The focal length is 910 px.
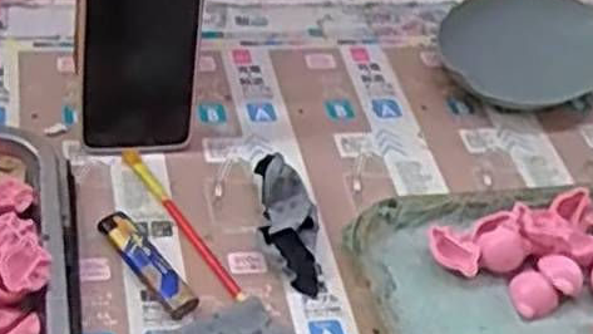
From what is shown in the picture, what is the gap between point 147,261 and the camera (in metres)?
0.534

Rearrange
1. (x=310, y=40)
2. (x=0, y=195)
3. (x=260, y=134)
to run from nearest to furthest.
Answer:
(x=0, y=195) < (x=260, y=134) < (x=310, y=40)

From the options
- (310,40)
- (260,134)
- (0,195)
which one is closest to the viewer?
(0,195)

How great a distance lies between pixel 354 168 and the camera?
63.6 cm

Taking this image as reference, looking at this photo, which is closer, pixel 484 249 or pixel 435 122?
pixel 484 249

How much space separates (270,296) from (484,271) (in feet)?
0.448

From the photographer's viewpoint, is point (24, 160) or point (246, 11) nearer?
point (24, 160)

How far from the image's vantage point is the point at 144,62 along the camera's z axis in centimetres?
56.4

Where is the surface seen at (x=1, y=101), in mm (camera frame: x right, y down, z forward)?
(-204, -45, 616)

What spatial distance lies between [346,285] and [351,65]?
0.681ft

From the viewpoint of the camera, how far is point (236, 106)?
2.163ft

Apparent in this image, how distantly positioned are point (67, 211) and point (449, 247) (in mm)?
237

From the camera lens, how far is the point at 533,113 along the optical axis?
2.324 ft

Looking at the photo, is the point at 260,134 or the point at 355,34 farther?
the point at 355,34

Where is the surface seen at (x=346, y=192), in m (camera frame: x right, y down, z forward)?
(0.033, 0.017, 0.619)

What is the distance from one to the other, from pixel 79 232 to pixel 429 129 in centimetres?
27.0

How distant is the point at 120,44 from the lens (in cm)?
55.9

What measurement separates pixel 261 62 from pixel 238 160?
0.106 m

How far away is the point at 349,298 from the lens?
55.9cm

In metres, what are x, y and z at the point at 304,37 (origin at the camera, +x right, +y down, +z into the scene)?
(0.005, -0.102, 0.723)

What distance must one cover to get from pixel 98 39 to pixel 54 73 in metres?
0.098

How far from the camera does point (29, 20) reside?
0.680 m

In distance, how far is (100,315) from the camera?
51.4cm
